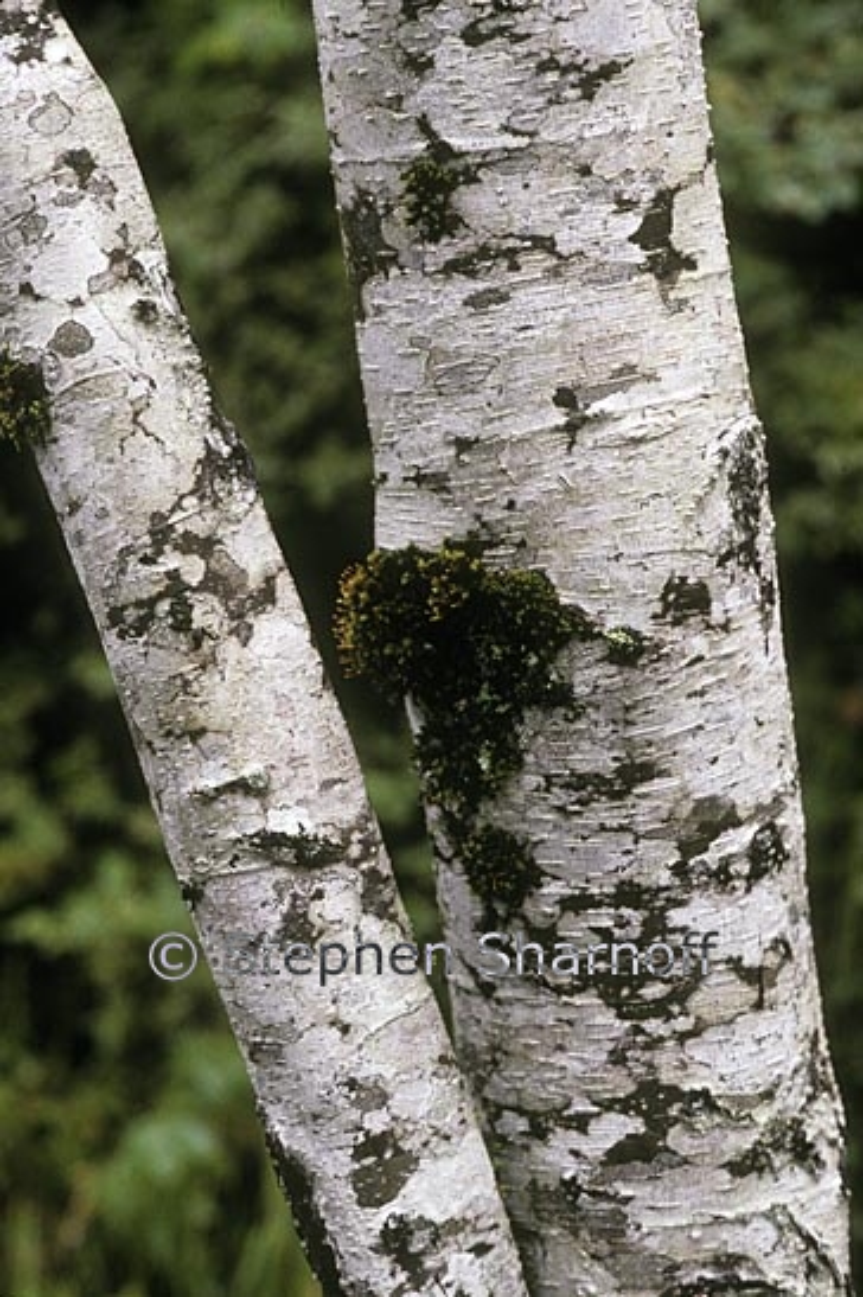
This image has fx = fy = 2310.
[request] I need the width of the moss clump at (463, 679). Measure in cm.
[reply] around 9.9cm
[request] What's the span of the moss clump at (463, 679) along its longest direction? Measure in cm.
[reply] around 14.5cm
